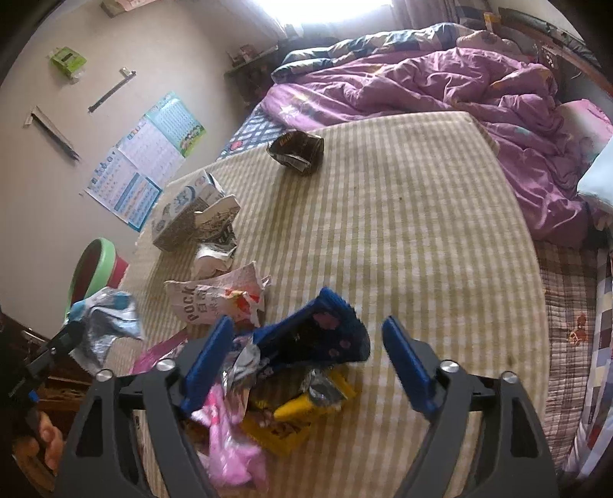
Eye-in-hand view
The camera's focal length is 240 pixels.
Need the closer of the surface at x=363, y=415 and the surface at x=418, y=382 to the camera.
surface at x=418, y=382
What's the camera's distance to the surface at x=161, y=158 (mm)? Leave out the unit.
1516
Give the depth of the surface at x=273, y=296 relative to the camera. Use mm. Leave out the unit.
191
